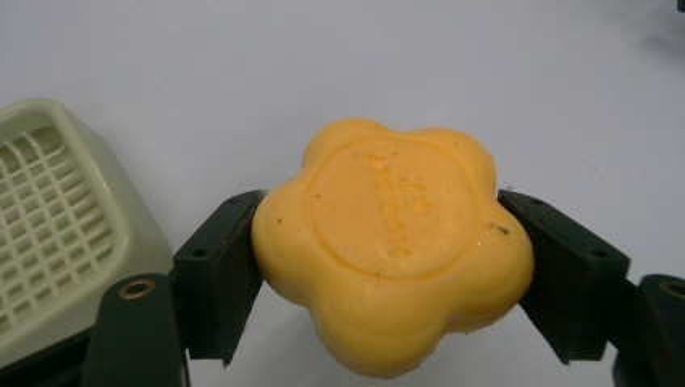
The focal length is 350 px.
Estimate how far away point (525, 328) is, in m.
0.152
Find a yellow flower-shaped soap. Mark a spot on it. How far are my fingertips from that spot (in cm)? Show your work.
Where the fingertips would meet: pixel (372, 216), depth: about 11.4 cm
Yellow flower-shaped soap: pixel (393, 247), depth: about 6.7 cm
Forward = object depth - fingertip depth = 6.7 - 11.4 = -4.7 cm
Right of the fingertips: about 0.0 cm
Down from the fingertips: about 0.3 cm
Distance = sqrt(forward^2 + right^2 + down^2) = sqrt((-4.7)^2 + 0.0^2 + 0.3^2) = 4.7 cm
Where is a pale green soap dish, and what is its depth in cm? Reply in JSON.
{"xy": [81, 237], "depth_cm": 16.0}
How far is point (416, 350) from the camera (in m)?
0.062
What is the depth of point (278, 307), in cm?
15.9
